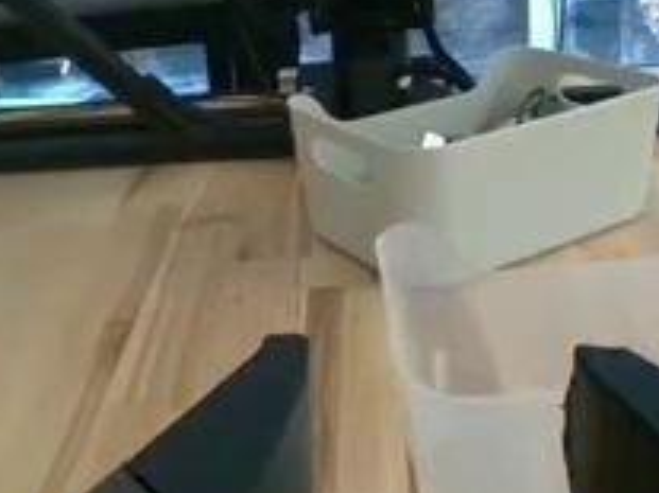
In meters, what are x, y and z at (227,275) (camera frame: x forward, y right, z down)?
(0.585, -0.057, 0.016)

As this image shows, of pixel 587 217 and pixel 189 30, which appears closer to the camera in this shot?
pixel 587 217

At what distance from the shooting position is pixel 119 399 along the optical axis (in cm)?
46.9

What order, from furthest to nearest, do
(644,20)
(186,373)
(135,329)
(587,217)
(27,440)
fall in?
(644,20)
(587,217)
(135,329)
(186,373)
(27,440)

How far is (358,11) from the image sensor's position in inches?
27.87

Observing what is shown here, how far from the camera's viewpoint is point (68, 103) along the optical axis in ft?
2.963

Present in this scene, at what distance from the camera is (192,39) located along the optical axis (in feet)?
3.656

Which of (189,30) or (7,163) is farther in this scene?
(189,30)

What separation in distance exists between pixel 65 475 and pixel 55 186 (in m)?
0.366

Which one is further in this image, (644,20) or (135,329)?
(644,20)

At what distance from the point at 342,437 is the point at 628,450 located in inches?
13.83

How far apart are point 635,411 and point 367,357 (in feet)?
1.336

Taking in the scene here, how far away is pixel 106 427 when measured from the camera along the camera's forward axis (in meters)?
0.448

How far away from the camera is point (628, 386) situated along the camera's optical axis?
0.300ft

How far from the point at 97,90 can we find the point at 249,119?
22.9 cm

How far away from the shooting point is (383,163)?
0.526 m

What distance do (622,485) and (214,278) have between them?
1.647 ft

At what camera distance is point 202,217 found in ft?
2.183

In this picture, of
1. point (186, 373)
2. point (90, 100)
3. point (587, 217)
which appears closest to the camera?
point (186, 373)

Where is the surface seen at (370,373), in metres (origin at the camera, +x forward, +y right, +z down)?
(0.475, 0.019, 0.058)

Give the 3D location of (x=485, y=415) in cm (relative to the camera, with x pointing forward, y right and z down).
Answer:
(30.5, 4.6, 4.9)

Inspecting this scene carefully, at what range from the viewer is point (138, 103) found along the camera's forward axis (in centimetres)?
79.4

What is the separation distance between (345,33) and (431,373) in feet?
1.103
